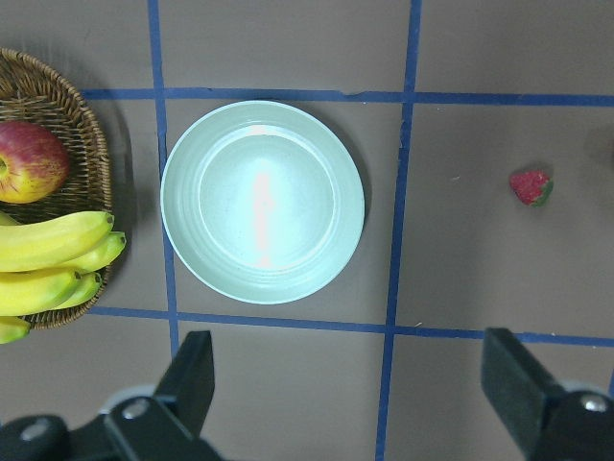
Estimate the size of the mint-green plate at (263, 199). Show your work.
Actual size ≈ 19.6 cm
Edge pixels: (161, 202), (364, 202)
Size in the image = 364 - 161 = 203 px
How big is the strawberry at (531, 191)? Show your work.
Actual size ≈ 3.2 cm
Edge pixels: (531, 170), (531, 206)
Size in the image = 206 - 170 = 36 px
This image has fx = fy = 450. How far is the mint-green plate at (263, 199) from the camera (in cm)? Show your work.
Depth = focal length * actual size / size in the image = 450 * 19.6 / 203 = 43.4 cm
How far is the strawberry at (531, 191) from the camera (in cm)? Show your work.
Depth = focal length * actual size / size in the image = 450 * 3.2 / 36 = 40.0 cm
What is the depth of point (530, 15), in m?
0.389
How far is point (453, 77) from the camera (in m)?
0.407
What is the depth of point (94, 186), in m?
0.448
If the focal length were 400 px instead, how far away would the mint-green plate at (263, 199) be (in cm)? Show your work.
Depth = focal length * actual size / size in the image = 400 * 19.6 / 203 = 38.6 cm
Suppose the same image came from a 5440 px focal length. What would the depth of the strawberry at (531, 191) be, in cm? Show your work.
Depth = focal length * actual size / size in the image = 5440 * 3.2 / 36 = 483.6 cm
